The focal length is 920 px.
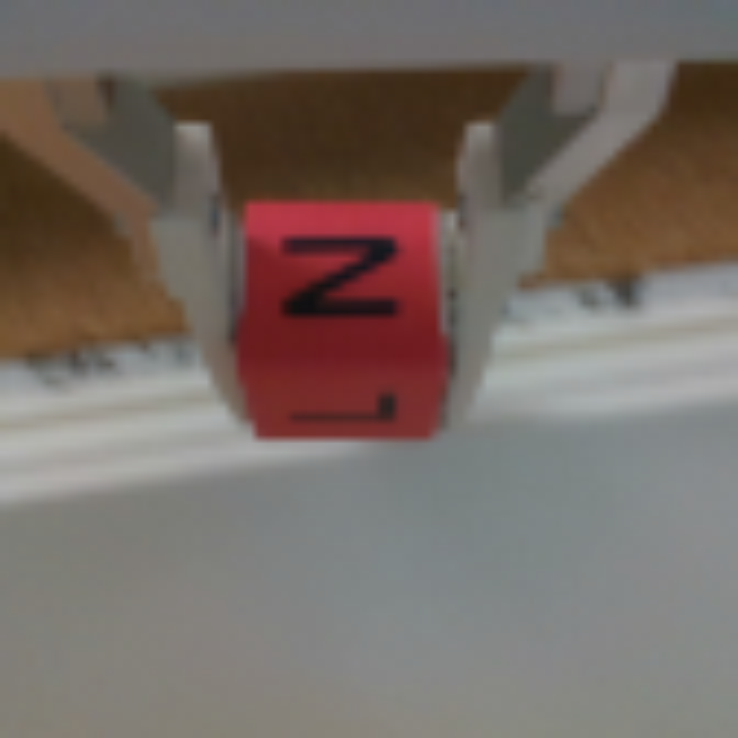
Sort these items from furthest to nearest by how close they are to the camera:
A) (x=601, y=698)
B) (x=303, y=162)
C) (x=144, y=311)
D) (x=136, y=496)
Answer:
(x=303, y=162) > (x=144, y=311) > (x=136, y=496) > (x=601, y=698)

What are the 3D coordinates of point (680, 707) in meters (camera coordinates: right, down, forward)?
(0.057, 0.064, 0.176)

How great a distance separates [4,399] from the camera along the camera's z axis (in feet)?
0.812

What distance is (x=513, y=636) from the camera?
18.9cm

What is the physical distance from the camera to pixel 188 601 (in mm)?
190

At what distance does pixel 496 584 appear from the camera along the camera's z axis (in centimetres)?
19.8

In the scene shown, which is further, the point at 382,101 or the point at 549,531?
the point at 382,101

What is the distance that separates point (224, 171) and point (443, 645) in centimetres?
24.3

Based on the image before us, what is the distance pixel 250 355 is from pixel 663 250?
0.675 feet

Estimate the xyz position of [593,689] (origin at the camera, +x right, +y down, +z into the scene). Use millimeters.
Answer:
(42, 62, 180)

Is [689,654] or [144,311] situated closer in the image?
[689,654]

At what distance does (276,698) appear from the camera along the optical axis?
0.178 meters

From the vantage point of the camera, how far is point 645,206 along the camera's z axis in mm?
334

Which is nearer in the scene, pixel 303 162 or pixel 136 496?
pixel 136 496

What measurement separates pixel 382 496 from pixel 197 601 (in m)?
0.047

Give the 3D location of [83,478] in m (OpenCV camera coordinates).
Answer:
(-0.070, 0.026, 0.221)

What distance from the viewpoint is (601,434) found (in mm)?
226

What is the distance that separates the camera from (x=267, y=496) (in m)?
0.211

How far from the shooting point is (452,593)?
196mm

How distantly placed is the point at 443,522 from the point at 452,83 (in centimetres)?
30.0

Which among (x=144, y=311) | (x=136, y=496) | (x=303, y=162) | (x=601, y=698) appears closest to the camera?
(x=601, y=698)

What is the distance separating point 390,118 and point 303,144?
46mm

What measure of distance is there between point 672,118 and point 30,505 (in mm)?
264
